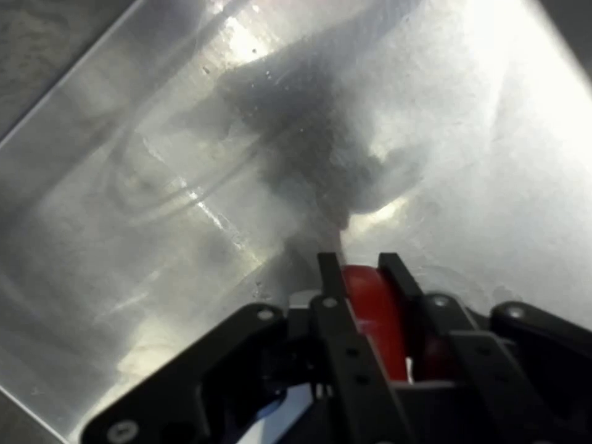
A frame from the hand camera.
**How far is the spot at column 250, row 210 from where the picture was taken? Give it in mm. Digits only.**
217

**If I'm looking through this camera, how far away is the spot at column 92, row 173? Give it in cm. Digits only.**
21.0

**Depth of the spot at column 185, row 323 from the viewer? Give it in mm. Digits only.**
235

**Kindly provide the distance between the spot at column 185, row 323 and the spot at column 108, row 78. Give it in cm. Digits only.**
12.5

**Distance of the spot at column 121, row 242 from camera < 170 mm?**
Nope

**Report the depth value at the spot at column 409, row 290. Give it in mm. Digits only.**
140

